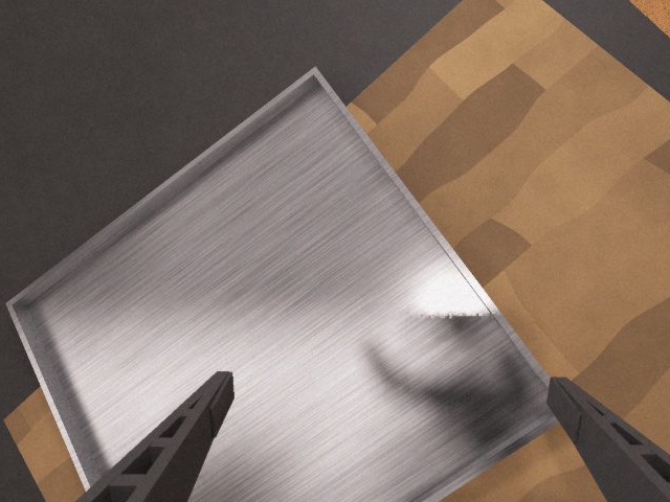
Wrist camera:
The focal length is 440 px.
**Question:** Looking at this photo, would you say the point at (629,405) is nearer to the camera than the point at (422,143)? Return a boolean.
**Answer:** True

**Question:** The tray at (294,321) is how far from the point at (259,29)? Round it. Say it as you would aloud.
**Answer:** Nineteen centimetres.

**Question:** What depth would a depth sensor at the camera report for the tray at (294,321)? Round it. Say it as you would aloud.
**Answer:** Twenty-five centimetres.

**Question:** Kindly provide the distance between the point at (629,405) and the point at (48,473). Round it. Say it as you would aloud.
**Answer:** Thirty-two centimetres.

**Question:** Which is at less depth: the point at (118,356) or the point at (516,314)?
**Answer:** The point at (516,314).

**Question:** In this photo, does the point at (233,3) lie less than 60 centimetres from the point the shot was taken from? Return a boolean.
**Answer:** True

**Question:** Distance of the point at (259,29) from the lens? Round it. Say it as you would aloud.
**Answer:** Twenty-nine centimetres.

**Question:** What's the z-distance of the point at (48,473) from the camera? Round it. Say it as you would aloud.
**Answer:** Twenty-eight centimetres.

